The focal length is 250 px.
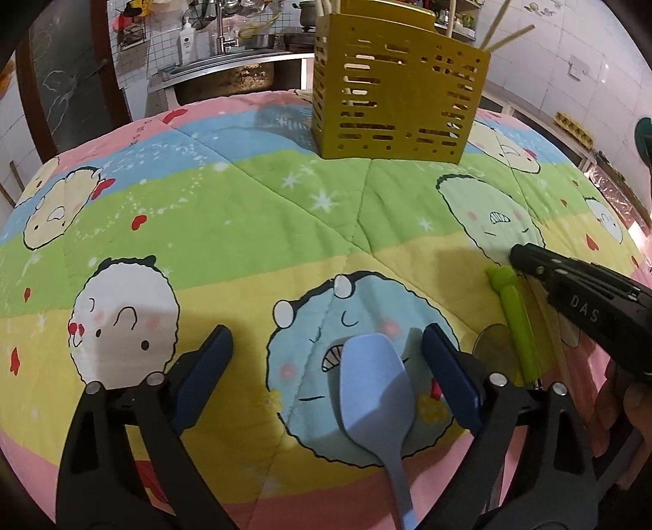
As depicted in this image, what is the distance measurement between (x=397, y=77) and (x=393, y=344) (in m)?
0.190

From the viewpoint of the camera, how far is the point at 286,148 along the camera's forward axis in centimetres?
20.6

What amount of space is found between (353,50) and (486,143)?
237 mm

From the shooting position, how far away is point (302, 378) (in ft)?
0.332

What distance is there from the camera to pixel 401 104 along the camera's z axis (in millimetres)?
175

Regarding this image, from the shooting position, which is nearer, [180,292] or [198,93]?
[180,292]

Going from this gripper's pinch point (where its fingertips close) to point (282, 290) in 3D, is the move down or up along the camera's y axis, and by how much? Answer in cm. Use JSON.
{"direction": "up", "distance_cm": 1.9}

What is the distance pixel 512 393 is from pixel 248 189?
0.188m

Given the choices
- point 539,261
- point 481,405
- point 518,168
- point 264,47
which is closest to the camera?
point 481,405

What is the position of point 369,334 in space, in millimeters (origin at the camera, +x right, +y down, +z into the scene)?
(20, 34, 109)

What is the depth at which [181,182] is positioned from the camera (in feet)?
0.574

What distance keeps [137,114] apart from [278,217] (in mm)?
1472

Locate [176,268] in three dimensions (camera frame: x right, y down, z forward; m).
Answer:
(-0.088, 0.005, 0.130)

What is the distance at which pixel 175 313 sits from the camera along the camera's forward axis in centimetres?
11.4

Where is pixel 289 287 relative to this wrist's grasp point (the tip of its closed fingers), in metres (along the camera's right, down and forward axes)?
(-0.019, -0.020, -0.002)

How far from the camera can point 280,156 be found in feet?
0.651

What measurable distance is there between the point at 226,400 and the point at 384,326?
82 millimetres

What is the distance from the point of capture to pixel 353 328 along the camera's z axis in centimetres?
11.7

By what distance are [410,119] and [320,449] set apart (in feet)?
0.782

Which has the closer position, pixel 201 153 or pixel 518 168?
pixel 201 153

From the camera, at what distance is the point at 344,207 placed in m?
0.165

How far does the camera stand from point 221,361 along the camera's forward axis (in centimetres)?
9.4

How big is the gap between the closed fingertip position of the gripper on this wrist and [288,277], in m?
0.032

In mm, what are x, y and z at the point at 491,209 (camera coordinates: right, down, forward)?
(141, -43, 179)

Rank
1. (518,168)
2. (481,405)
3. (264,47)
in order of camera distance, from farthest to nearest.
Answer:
(264,47)
(518,168)
(481,405)

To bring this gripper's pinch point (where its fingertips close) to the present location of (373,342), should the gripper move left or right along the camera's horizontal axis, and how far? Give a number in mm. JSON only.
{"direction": "right", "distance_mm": 21}

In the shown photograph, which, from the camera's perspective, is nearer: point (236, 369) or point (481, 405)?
point (481, 405)
